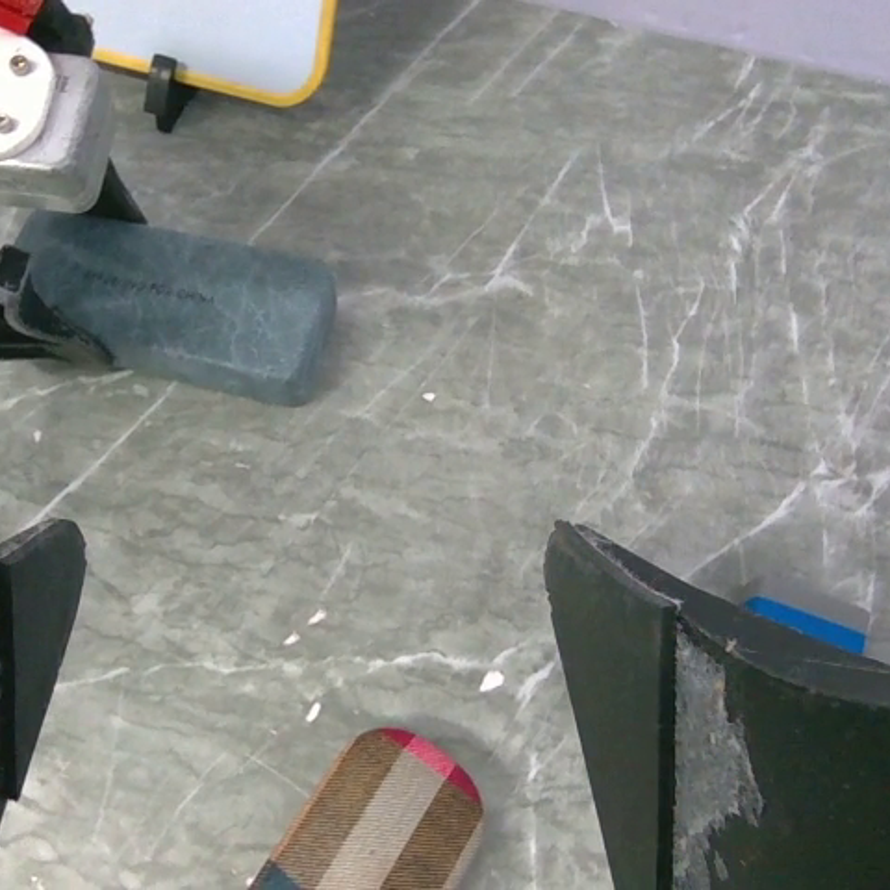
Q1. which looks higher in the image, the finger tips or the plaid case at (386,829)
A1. the finger tips

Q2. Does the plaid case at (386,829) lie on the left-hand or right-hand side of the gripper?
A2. right

